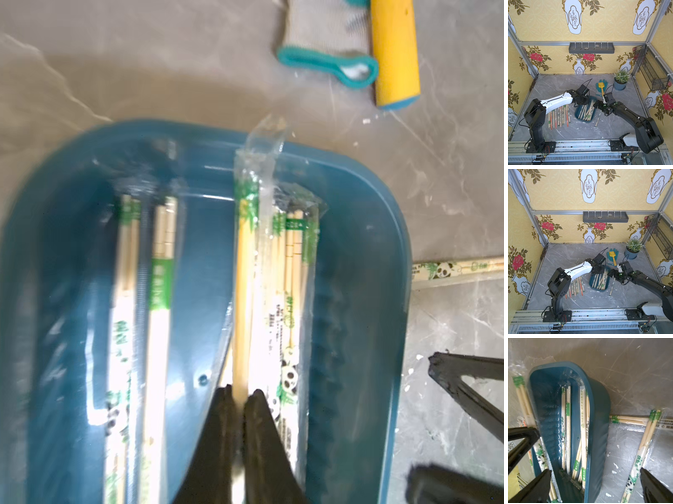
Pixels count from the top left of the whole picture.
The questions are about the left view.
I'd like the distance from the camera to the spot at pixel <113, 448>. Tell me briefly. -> The spot at pixel <113, 448> lies at roughly 15.2 cm from the camera.
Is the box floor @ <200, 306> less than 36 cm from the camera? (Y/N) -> Y
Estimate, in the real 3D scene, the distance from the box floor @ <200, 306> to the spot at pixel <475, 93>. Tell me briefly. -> The distance of the box floor @ <200, 306> from the spot at pixel <475, 93> is about 26.3 cm.
